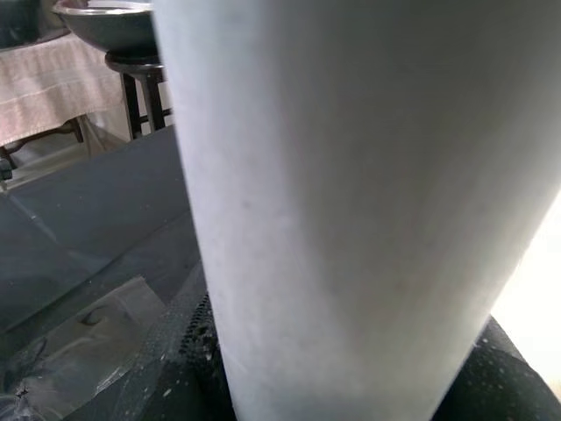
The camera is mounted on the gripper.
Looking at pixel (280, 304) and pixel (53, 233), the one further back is pixel (53, 233).
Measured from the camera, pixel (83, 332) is 9 inches away.
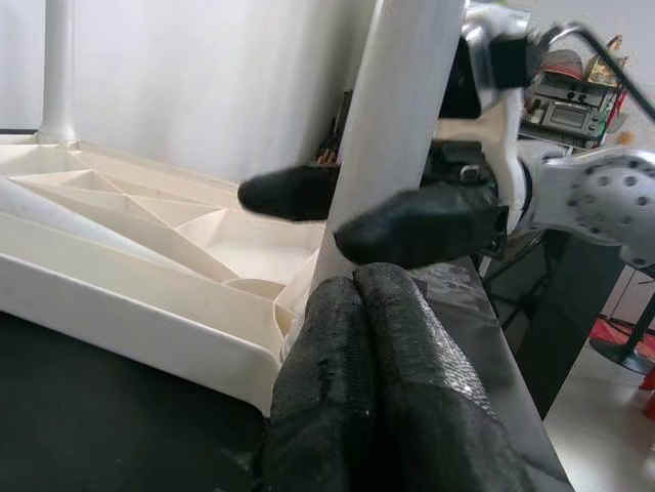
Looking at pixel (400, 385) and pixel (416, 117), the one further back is pixel (416, 117).
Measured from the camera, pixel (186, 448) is 8 inches away.
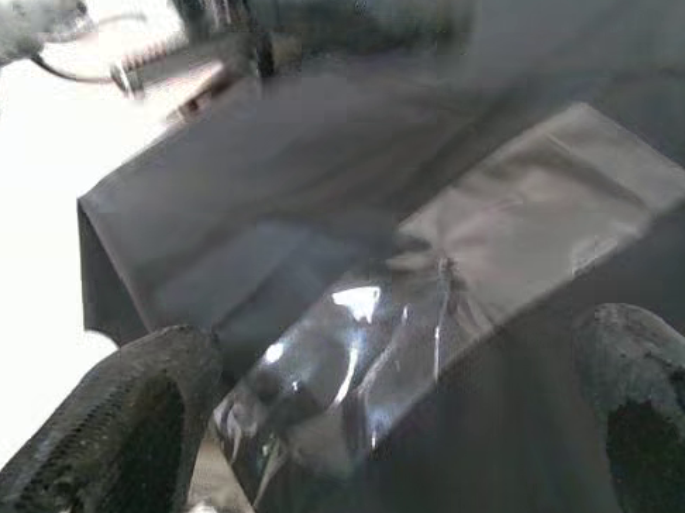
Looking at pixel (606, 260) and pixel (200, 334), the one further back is pixel (606, 260).
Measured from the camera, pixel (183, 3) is 7 inches away.
